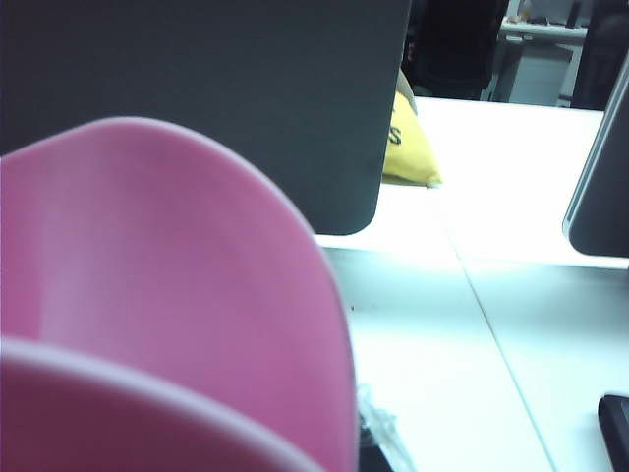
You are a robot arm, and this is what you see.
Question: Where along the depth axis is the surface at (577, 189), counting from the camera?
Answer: 449 mm

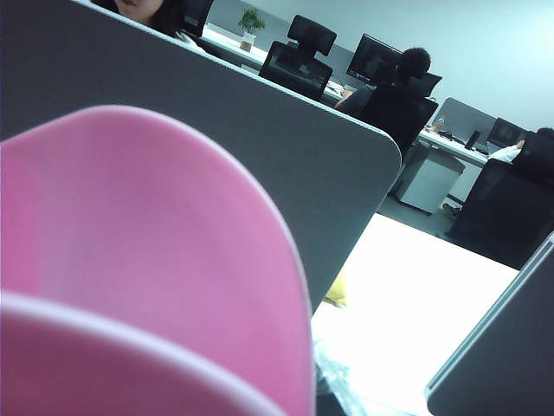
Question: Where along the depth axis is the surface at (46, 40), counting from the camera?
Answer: 356 mm

